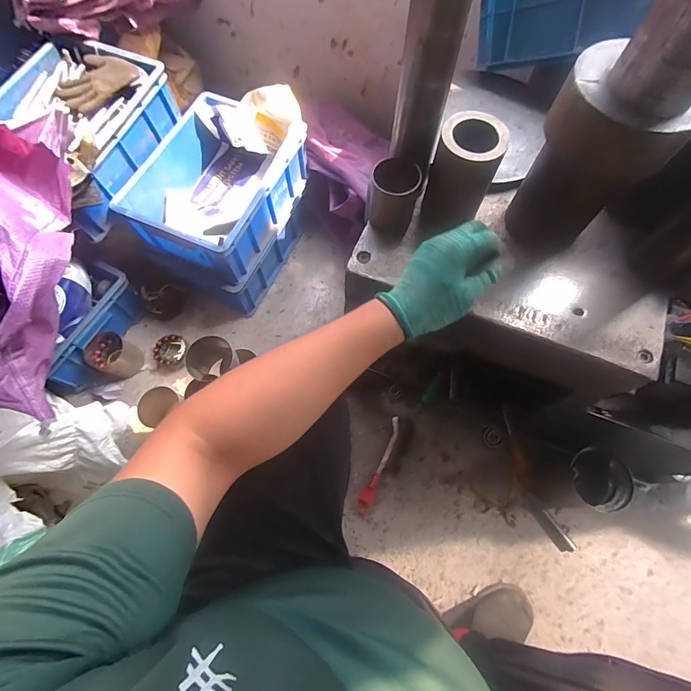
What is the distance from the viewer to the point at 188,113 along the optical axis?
916 millimetres

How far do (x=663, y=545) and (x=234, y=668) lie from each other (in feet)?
3.35

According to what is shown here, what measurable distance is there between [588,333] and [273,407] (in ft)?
1.50

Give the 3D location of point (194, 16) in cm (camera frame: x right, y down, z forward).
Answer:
(-42.7, -92.7, 106.3)

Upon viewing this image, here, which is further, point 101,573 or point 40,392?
point 40,392

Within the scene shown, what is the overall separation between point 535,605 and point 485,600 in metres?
0.12

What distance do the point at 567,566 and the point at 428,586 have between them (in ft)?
1.01

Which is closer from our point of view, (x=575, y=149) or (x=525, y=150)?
(x=575, y=149)

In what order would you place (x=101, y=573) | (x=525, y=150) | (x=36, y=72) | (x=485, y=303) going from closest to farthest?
(x=101, y=573), (x=485, y=303), (x=525, y=150), (x=36, y=72)

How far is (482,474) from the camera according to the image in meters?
0.89

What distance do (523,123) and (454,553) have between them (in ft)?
2.84

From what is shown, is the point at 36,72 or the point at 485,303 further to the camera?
the point at 36,72

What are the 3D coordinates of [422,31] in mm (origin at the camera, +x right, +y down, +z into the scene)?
(83, -339, 408)

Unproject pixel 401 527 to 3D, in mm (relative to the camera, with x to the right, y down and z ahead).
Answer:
(125, 408, 843)

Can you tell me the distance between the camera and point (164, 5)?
88.6 centimetres

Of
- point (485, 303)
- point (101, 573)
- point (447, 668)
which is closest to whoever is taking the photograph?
point (101, 573)

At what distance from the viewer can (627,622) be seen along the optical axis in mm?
784

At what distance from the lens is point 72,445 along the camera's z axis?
0.66 meters

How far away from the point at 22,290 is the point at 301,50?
1063 mm

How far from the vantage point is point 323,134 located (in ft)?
3.41

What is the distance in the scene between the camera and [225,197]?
0.97m

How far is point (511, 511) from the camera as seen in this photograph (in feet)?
2.81

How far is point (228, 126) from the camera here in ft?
2.98
